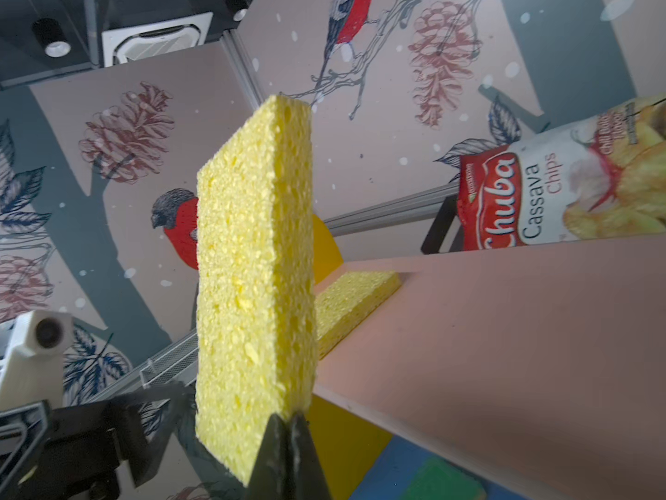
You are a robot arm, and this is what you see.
Prompt: I want the one farther from the camera, the spot at (588,165) or the spot at (524,333).
Response: the spot at (588,165)

Prompt: For the spot at (471,275) and the spot at (358,389), which is farther from the camera?
Response: the spot at (471,275)

Prompt: please estimate depth for the spot at (329,455)
Response: 43.2 centimeters

Prompt: More than 200 centimeters between the camera and the spot at (164,282)? Reply YES or NO.
Response: NO

Prompt: Tell me the distance between the camera and the spot at (623,469).
Response: 12.7 centimeters

